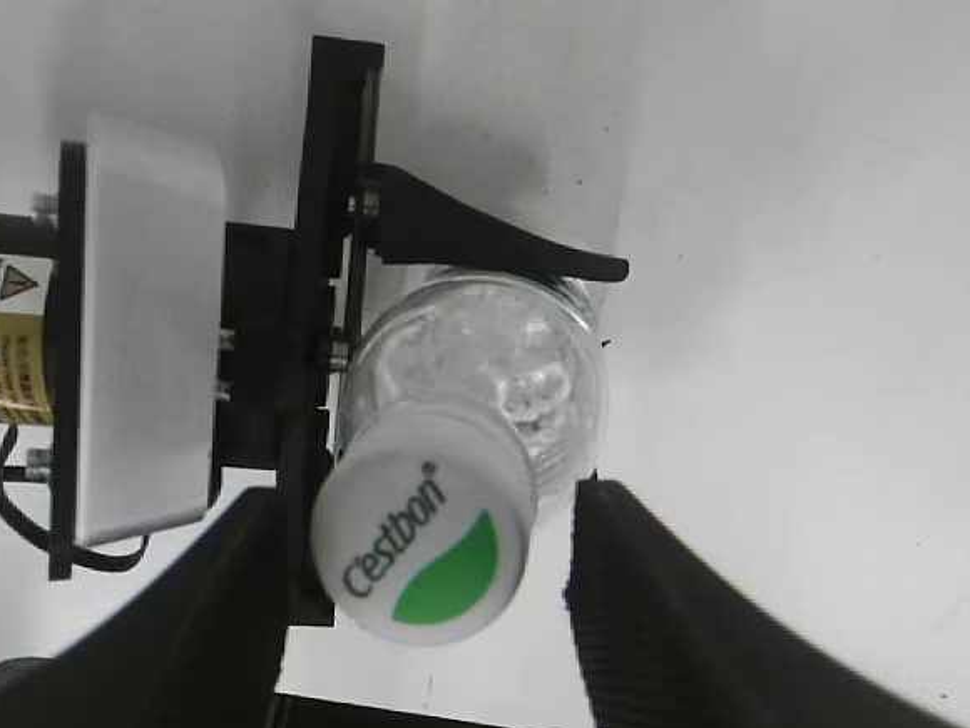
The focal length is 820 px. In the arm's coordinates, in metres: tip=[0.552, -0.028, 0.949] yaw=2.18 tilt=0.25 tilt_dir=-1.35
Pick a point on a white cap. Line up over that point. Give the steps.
White cap: at (423, 548)
Going straight down, the gripper lands at: (431, 543)
Gap right in the image ≈ 0.000 m
Gap up in the image ≈ 0.001 m
Image right, in the arm's axes = (cos(yaw), sin(yaw)) = (cos(2.18), sin(2.18)) = (-0.572, 0.820)
Image up, in the arm's axes = (-sin(yaw), cos(yaw)) = (-0.820, -0.572)
Move = gap right × image right + gap up × image up = 0.000 × (-0.572, 0.820) + 0.001 × (-0.820, -0.572) = (-0.001, -0.001) m
New position = tip + move = (0.552, -0.028) + (-0.001, -0.001) = (0.551, -0.029) m
Length of the move = √((-0.001)² + (-0.001)²) = 0.001 m
Lined up already (within 0.02 m)? 0.001 < 0.02, so yes
